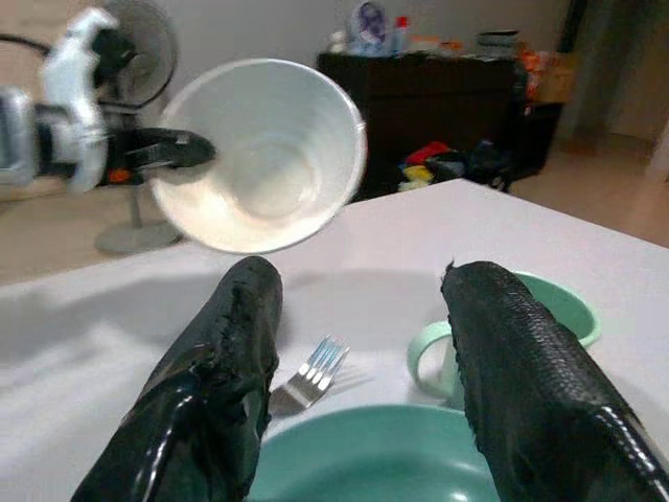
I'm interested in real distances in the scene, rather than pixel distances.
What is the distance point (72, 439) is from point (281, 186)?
23.2cm

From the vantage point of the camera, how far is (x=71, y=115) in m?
0.276

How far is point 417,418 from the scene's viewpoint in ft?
0.737

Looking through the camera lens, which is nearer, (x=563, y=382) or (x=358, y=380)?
(x=563, y=382)

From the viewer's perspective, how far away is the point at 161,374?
62 millimetres

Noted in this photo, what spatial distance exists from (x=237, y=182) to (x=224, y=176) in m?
0.013

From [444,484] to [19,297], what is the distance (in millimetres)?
384

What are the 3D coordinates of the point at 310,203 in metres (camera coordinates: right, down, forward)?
(-0.020, -0.036, 0.360)

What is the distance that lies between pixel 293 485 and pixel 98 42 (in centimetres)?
30.9

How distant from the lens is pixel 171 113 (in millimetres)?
337

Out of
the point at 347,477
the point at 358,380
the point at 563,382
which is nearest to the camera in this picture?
the point at 563,382

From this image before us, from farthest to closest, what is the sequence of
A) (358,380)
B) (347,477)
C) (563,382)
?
(358,380)
(347,477)
(563,382)

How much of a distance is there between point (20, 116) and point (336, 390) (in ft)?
0.852

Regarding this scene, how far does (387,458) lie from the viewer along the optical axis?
0.705 feet

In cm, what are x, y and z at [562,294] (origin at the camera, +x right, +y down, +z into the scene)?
(15.1, 3.2, 28.2)

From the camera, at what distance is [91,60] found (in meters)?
0.288

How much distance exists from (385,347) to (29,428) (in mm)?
242

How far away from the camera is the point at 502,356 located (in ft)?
0.221

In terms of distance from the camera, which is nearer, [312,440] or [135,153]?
[312,440]

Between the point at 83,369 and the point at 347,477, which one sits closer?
the point at 347,477

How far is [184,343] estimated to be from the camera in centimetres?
6.5

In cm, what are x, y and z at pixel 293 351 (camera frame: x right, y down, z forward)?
(-3.1, 8.0, 32.5)

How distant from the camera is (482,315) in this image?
7.5 centimetres
